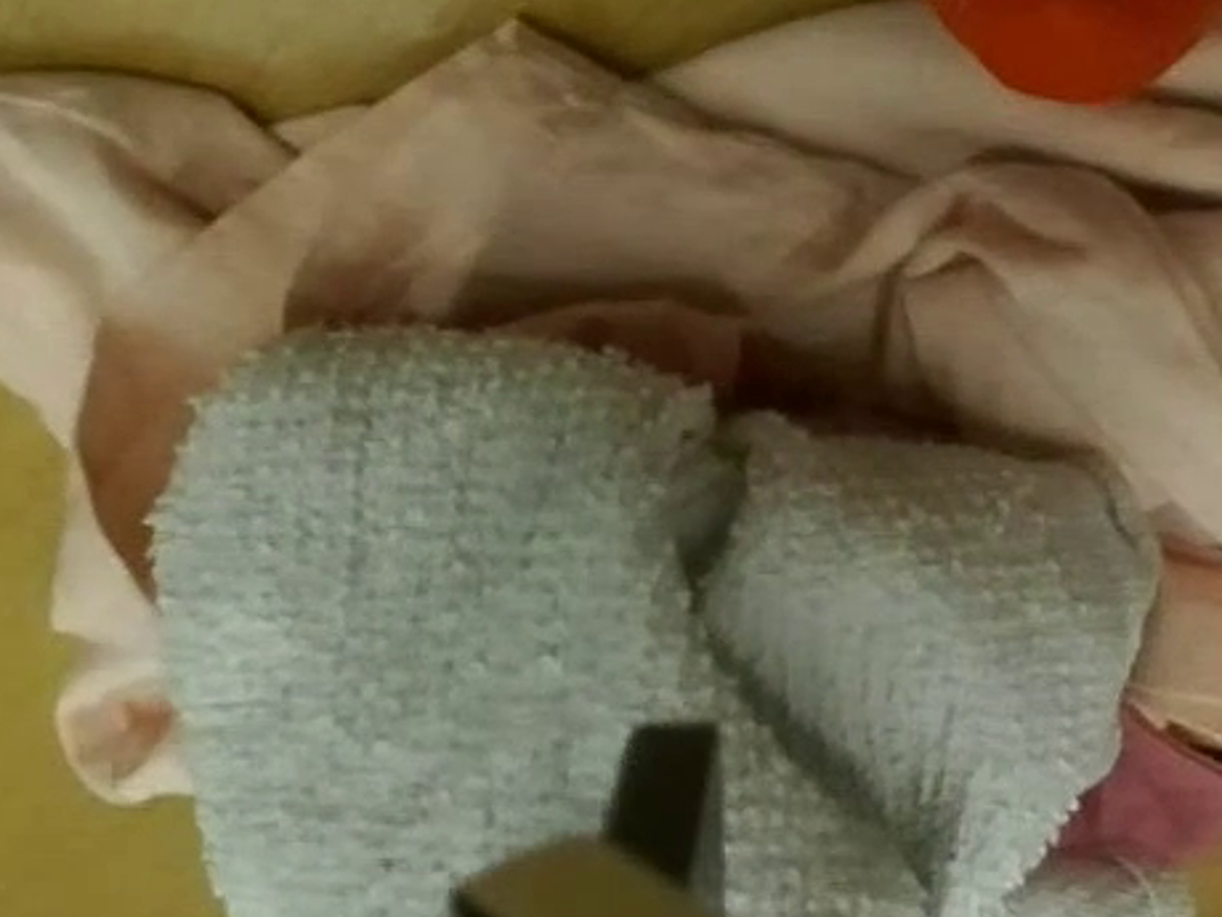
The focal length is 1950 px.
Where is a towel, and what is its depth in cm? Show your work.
Pixel: (503, 559)
Opposite edges: (168, 675), (1118, 708)
Apparent span = √((1118 - 168)² + (708 - 675)²) = 951 px
True span ≈ 14.2 cm
Depth = focal length × true span / apparent span = 1950 × 14.2 / 951 = 29.1 cm
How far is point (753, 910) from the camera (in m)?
0.25
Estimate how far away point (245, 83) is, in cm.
33.6
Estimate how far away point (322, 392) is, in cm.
28.4
